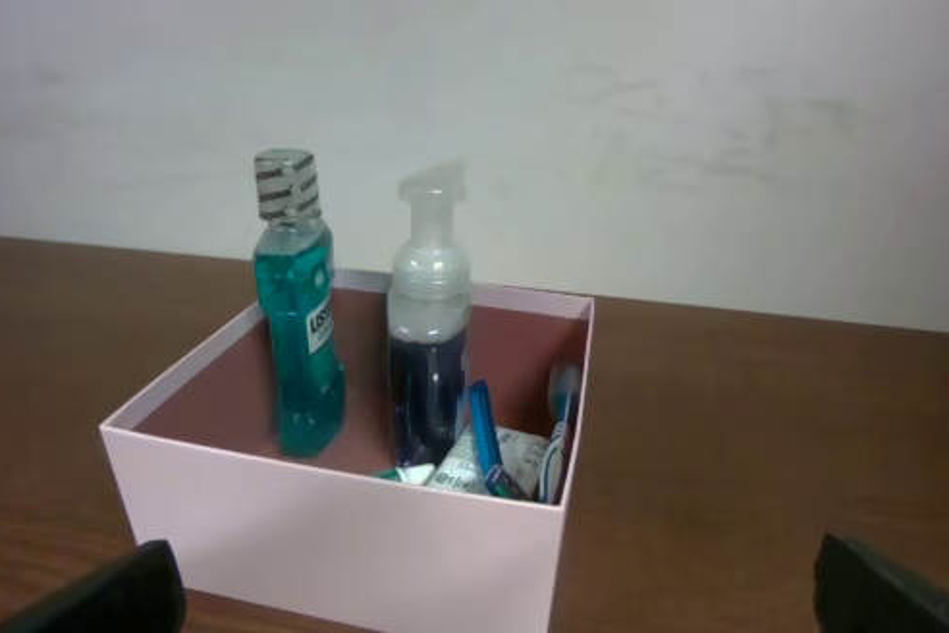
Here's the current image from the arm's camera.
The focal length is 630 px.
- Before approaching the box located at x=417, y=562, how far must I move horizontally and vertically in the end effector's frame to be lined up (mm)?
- It's 27 millimeters to the left and 113 millimeters down in the gripper's frame.
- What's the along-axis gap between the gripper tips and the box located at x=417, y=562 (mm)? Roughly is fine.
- Close to 120 millimeters.
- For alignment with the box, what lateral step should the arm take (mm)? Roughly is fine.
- Roughly 27 millimeters to the left for the box.
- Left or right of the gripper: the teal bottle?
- Left, I think.
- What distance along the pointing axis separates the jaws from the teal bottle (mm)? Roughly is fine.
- The teal bottle: 240 millimeters.
